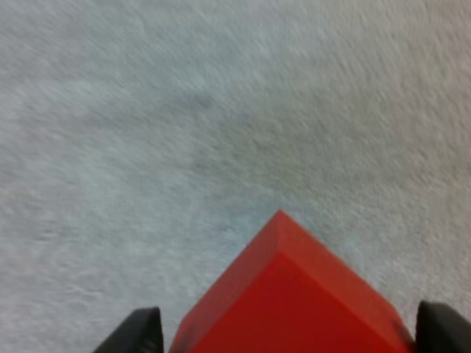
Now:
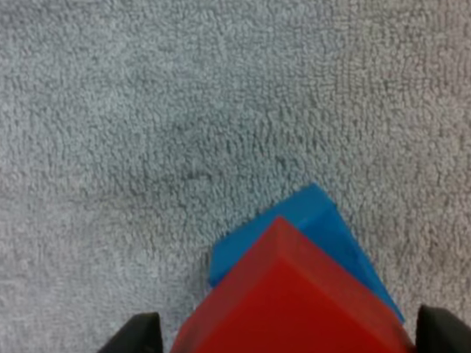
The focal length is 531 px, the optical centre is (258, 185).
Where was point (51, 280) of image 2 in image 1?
[119, 287]
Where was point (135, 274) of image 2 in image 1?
[176, 287]
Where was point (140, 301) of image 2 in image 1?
[178, 306]
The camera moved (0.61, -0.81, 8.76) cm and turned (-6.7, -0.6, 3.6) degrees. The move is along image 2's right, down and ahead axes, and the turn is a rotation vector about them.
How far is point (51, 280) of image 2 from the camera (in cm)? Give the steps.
In image 1: (119, 287)
Lens distortion: small
With the camera's turn undone = (119, 287) rotated by (6.7, 0.6, -3.6) degrees = (132, 232)
Shift in x = 132 − 51 = 81 px
Pixels from centre = 132 − 258 = -126 px
Depth = (focal length × move right − pixels from centre × move ahead) / shift = (531 × 0.61 − (-126) × 8.76) / 81 = (323.91 − (-1103.76)) / 81 = 1427.67 / 81 = 17.6 cm
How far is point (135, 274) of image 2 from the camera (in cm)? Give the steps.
In image 1: (176, 287)
Lens distortion: small
With the camera's turn undone = (176, 287) rotated by (6.7, 0.6, -3.6) degrees = (187, 228)
Shift in x = 187 − 135 = 52 px
Pixels from centre = 187 − 258 = -71 px
Depth = (focal length × move right − pixels from centre × move ahead) / shift = (531 × 0.61 − (-71) × 8.76) / 52 = (323.91 − (-621.96)) / 52 = 945.87 / 52 = 18.2 cm
